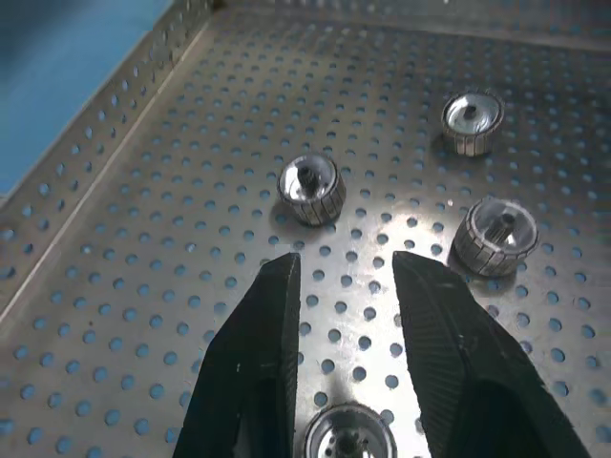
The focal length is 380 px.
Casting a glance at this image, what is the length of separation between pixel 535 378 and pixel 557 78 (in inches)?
11.75

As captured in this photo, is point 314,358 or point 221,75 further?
point 221,75

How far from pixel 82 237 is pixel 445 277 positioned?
0.716 ft

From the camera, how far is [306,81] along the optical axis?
0.955 feet

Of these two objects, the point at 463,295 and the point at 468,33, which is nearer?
the point at 463,295

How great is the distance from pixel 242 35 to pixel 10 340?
0.286 metres

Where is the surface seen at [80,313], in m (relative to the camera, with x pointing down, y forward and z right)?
(0.043, 0.199, -0.121)

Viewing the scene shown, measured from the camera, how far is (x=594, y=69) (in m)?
0.281

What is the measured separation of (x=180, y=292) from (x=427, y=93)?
22.2cm

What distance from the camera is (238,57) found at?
1.029ft

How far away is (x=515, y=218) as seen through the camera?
0.624 ft

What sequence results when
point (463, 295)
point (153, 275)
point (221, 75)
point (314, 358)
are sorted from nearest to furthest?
point (463, 295) < point (314, 358) < point (153, 275) < point (221, 75)

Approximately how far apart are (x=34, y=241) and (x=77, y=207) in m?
0.032

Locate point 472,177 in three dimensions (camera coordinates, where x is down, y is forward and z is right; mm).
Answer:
(-35, 233, 103)

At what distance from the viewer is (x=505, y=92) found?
27.2cm

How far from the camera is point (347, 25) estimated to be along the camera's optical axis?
328 millimetres

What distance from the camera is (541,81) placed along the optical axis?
27.7 cm

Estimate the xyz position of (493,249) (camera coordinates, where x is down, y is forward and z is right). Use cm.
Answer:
(0.8, 18.3, 9.2)

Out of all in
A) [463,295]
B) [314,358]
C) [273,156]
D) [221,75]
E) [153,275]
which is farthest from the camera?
[221,75]

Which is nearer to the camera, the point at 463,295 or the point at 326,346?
the point at 463,295

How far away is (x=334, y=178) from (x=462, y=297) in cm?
13.7

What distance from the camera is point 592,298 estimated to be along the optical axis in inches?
7.38

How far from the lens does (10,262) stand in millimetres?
206
